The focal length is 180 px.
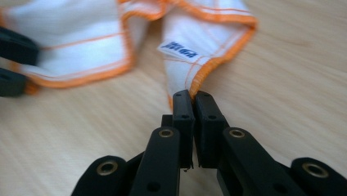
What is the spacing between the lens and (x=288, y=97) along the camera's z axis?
12.8 centimetres

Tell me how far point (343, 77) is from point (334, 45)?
1.35 inches

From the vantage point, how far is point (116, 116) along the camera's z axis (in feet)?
0.41

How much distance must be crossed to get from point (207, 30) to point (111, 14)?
8.9cm

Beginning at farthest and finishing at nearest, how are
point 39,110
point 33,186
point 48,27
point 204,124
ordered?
point 48,27 → point 39,110 → point 33,186 → point 204,124

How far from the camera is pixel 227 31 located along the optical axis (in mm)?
158

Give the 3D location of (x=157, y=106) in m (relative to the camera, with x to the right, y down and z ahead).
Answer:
(-0.012, 0.006, 0.127)

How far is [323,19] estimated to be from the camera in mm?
167

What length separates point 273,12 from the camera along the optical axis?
0.17 meters

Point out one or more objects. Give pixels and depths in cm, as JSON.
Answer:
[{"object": "small blue-printed label", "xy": [178, 50], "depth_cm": 13.7}, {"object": "cloth", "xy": [204, 41], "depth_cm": 14.9}]

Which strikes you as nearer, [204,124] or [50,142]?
[204,124]

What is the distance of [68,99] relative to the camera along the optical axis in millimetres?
132

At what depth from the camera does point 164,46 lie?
14.2 centimetres

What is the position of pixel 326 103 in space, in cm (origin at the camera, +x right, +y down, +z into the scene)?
(10.9, 0.4, 12.5)

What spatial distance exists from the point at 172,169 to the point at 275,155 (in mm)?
86

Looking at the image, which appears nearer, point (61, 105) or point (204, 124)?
point (204, 124)

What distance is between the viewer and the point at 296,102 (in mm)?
126

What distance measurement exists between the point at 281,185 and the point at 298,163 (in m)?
0.01
